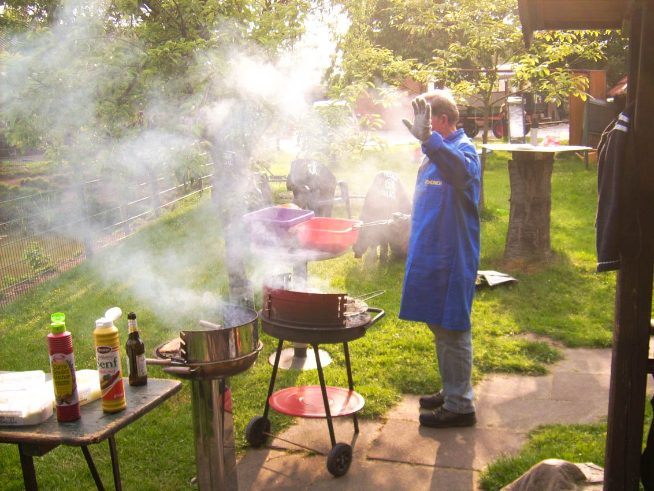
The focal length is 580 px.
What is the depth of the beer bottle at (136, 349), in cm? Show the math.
Opposite edges: (131, 312), (138, 386)
Actual size ~ 34.2 cm
Size in pixels = sqrt((138 - 131)**2 + (386 - 312)**2) = 74 px
Distance = focal length * actual size / size in pixels = 580 * 34.2 / 74 = 268.1 cm
